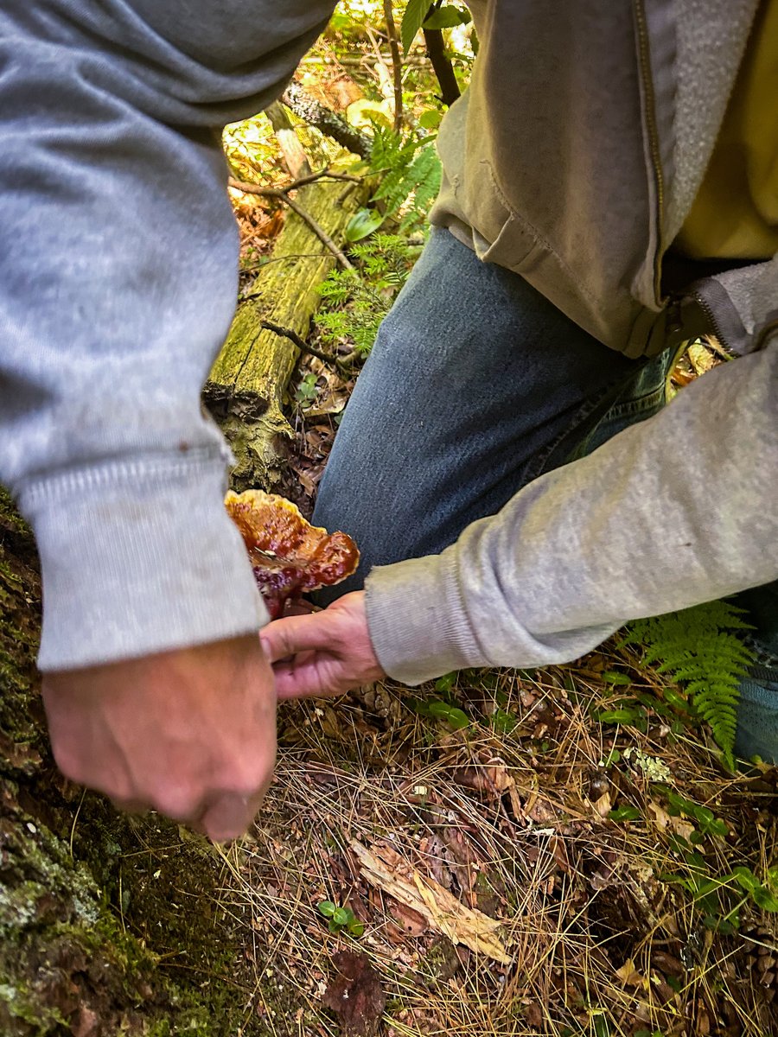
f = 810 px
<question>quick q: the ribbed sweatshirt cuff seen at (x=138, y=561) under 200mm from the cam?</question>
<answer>no</answer>
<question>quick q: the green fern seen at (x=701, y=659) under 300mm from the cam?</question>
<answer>no</answer>
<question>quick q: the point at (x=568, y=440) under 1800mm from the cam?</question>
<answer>yes</answer>
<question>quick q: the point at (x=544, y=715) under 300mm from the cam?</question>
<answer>no</answer>
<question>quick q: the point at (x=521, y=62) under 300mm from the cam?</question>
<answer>no</answer>
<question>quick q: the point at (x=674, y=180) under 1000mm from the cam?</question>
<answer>yes</answer>
